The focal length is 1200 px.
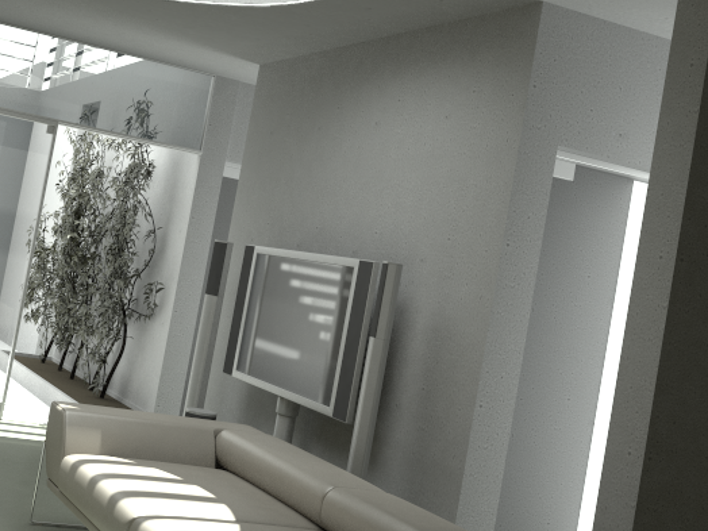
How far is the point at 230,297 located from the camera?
25.6 ft

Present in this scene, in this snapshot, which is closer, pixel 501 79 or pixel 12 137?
pixel 501 79

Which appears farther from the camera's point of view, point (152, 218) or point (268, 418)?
point (152, 218)

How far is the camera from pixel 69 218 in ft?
32.7

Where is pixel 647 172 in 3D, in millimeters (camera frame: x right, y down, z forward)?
(1359, -438, 5703)

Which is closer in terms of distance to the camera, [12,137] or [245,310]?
[245,310]

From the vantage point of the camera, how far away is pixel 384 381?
5916 mm

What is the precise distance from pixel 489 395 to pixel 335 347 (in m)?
0.96

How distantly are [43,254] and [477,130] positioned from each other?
18.6 ft

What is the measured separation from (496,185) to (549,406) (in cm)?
106

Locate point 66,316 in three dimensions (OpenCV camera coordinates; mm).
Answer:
(-2379, 429, 9808)

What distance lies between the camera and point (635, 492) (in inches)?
170

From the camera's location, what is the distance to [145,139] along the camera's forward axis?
849 cm

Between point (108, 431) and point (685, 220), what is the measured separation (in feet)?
8.55

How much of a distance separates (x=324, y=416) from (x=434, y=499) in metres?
1.16

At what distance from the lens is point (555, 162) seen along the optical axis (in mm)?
5535

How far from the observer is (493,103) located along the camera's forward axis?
5466mm

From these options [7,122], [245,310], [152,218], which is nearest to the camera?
[245,310]

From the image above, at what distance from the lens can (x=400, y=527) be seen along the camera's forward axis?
4100mm

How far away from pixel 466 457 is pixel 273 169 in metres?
2.89

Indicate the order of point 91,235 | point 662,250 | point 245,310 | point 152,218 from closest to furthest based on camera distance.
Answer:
point 662,250 → point 245,310 → point 152,218 → point 91,235

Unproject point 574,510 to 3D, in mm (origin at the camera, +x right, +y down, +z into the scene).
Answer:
(1009, 1122, 5714)

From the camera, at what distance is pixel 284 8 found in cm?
621
